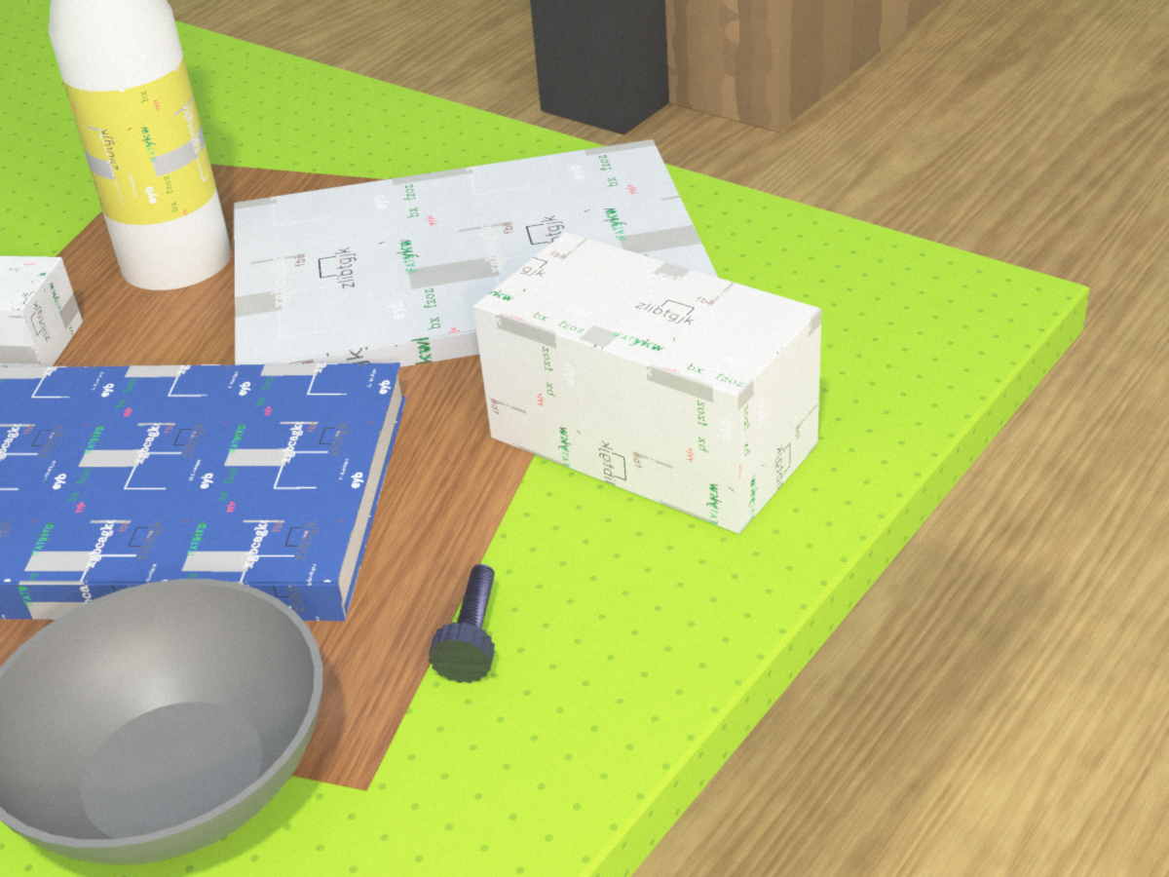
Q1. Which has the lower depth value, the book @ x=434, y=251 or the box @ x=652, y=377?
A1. the box

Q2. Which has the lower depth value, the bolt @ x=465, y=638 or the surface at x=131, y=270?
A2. the bolt @ x=465, y=638

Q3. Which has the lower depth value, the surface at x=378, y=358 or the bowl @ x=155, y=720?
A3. the bowl @ x=155, y=720

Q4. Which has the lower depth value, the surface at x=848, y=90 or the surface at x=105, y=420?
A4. the surface at x=105, y=420

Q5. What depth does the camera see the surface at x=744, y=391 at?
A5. about 59.8 cm

